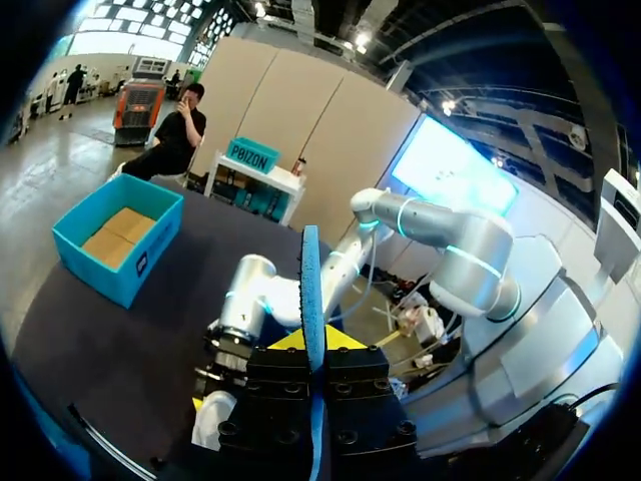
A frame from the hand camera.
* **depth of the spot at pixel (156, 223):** 43 centimetres.
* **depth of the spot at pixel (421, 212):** 41 centimetres.
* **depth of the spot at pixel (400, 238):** 244 centimetres.
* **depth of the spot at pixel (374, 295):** 234 centimetres.
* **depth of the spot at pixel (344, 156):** 190 centimetres.
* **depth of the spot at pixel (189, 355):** 38 centimetres.
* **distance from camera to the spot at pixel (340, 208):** 217 centimetres.
